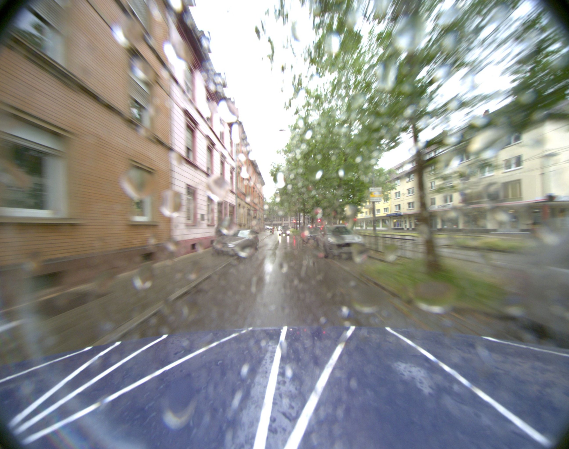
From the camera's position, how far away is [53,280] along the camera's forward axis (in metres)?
4.05

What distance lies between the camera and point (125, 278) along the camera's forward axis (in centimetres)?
585

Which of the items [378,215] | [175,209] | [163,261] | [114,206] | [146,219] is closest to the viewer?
[114,206]

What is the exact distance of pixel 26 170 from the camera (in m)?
4.29

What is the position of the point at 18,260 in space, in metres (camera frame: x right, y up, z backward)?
(-4.81, -0.61, -3.60)

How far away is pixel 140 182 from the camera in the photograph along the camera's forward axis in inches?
275

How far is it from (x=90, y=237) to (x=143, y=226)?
5.90 feet

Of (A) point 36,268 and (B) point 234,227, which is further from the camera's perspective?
(B) point 234,227

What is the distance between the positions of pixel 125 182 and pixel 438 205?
38.0m

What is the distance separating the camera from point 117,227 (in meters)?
5.73

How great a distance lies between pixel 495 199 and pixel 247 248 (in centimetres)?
3028

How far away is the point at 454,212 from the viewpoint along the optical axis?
29.3 m

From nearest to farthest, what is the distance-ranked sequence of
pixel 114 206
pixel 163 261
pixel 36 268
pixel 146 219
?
pixel 36 268 < pixel 114 206 < pixel 146 219 < pixel 163 261

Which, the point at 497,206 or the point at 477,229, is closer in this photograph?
the point at 497,206

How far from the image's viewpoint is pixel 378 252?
9983mm

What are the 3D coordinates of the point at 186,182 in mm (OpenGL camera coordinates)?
(-4904, 2196, -9863)

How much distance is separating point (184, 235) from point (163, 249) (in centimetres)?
196

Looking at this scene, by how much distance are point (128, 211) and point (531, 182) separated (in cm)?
3312

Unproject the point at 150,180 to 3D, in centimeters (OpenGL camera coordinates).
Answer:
(-491, 170, -729)

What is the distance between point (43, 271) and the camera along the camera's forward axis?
12.9ft

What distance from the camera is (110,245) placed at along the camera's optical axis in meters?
5.51

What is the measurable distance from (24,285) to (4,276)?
0.30m

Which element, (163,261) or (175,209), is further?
(175,209)
